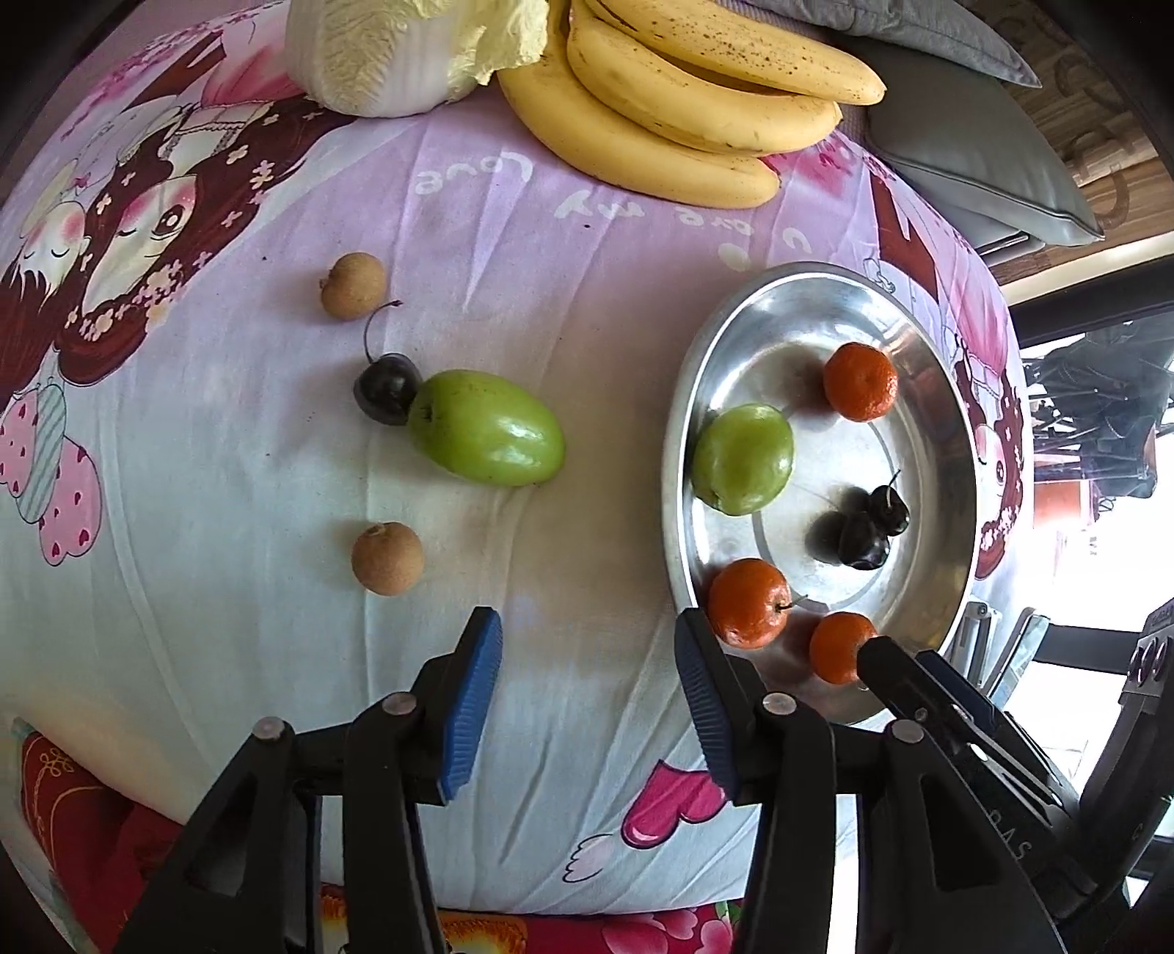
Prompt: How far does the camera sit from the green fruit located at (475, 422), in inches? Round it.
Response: 5in.

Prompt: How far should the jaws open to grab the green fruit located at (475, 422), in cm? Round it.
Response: 3cm.

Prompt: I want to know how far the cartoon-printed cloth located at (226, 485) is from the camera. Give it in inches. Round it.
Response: 5in.

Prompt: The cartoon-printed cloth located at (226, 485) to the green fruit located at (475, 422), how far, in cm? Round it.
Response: 11cm.

